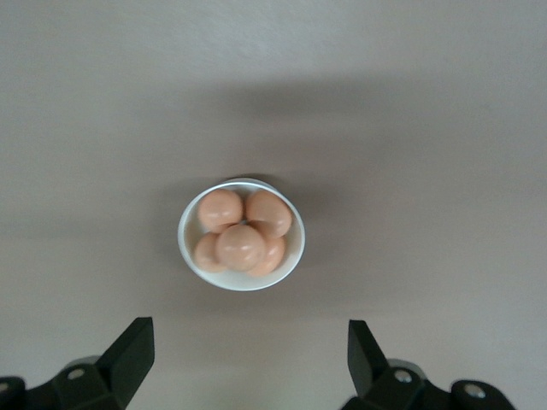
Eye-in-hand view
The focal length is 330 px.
Depth comparison of the bowl at (243,281) and pixel (425,348): the farther is pixel (425,348).
The camera is separated from pixel (214,155) by 33.0 centimeters.
The segment joining the bowl at (243,281) and pixel (308,396) has a length of 25.6 centimeters.
In this image, the depth of pixel (96,143) is roughly 32.2 centimeters.
The estimated distance from pixel (450,121) to pixel (55,349) is 54.7 centimeters.
In this photo, of pixel (450,121) and pixel (308,396), the more distant one is pixel (308,396).
Pixel (55,349) sits 43.2 centimeters from the camera.
